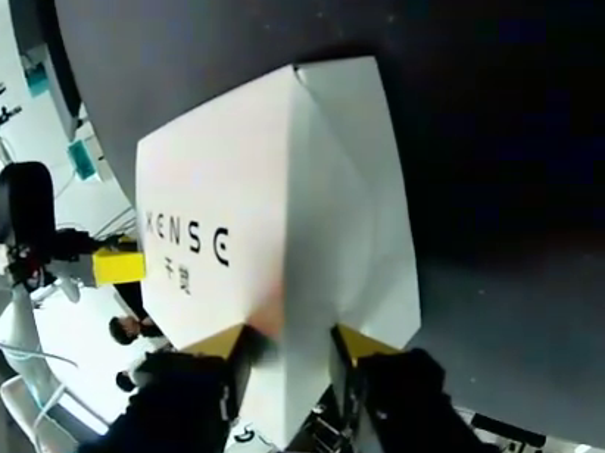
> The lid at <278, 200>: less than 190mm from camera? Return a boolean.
true
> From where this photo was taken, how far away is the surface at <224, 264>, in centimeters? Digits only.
11.8
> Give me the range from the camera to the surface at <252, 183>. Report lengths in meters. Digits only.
0.098
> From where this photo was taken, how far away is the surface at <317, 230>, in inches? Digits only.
3.7
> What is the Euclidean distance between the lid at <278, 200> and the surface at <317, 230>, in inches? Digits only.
0.6
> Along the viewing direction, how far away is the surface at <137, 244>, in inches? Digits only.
9.0
